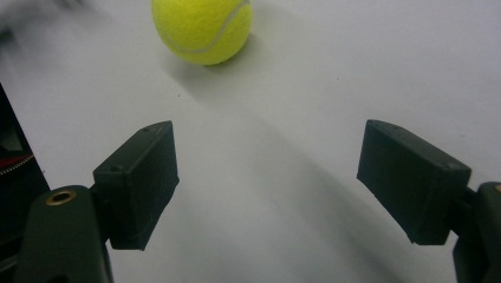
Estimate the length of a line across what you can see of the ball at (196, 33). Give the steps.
True span ≈ 5.7 cm
Opposite edges: (158, 33), (248, 33)
Span in pixels = 248 - 158 = 90 px
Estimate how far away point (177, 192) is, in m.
0.151
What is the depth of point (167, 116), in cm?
18.2
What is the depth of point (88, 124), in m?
0.203
